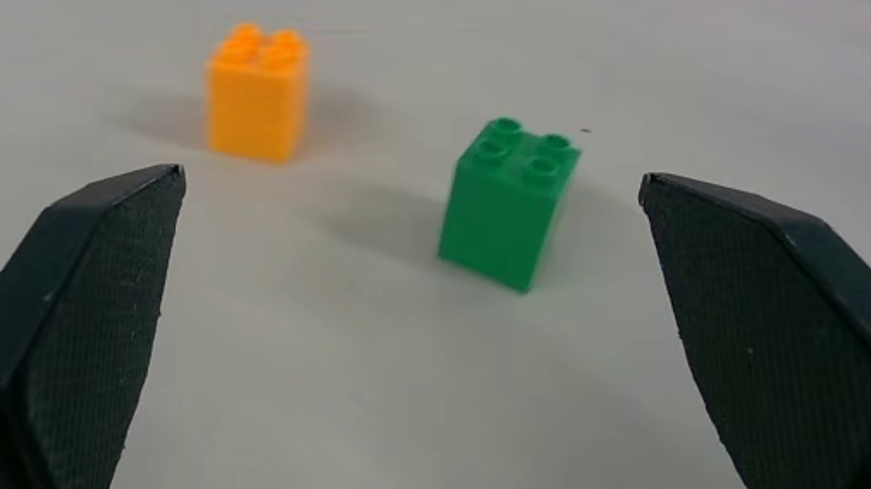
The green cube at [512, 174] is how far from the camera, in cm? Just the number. 20.3
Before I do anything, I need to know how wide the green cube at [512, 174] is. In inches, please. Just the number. 1.2
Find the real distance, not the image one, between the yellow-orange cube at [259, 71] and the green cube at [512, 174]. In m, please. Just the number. 0.099
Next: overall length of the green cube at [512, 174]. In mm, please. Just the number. 47
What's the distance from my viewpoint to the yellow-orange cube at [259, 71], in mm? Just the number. 244
